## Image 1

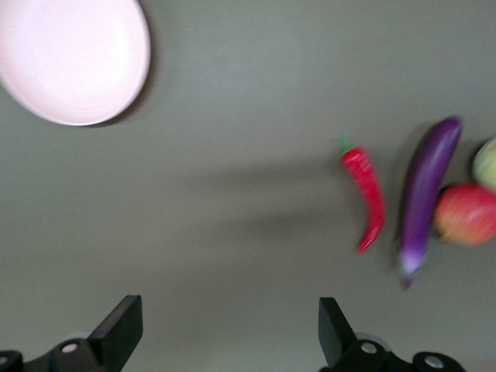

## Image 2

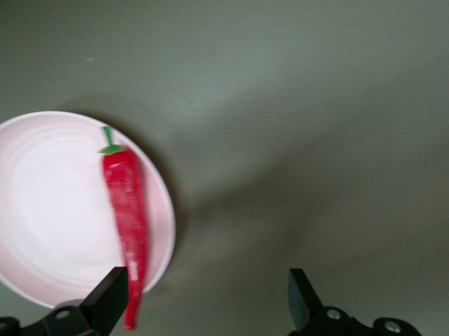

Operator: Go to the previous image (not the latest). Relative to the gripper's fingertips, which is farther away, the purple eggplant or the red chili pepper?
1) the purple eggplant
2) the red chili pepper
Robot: 1)
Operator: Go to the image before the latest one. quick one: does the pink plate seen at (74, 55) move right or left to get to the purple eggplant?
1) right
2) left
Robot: 1)
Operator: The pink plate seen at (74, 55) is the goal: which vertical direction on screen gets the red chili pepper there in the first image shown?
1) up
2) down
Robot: 1)
